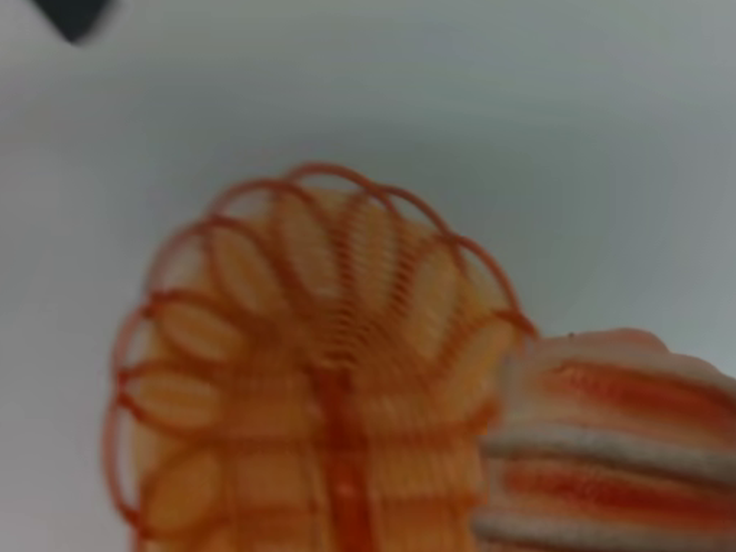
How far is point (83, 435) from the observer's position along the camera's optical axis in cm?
28.8

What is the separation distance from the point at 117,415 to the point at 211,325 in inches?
1.63

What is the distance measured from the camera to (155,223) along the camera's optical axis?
0.317 m

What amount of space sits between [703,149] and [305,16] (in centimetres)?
16.6

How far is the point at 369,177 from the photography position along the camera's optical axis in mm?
330

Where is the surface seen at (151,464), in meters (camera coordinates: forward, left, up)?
(0.280, 0.068, -0.060)

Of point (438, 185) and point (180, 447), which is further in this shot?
point (438, 185)

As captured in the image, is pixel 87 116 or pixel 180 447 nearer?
pixel 180 447

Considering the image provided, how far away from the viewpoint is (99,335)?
0.301 m

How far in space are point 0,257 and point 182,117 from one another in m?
0.081

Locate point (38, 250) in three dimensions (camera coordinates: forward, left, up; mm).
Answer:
(310, 114, 9)

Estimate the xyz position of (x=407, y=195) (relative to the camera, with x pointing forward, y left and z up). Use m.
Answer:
(0.326, -0.015, 0.030)

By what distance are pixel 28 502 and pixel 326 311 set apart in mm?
111

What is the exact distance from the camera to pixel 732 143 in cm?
34.7

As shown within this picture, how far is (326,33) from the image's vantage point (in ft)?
1.153

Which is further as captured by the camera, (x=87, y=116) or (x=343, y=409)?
(x=87, y=116)

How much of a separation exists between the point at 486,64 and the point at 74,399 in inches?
7.86

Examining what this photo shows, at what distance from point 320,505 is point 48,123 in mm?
172

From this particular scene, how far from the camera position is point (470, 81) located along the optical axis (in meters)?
0.348

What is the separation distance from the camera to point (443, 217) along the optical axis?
325 mm

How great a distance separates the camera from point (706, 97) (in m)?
0.354
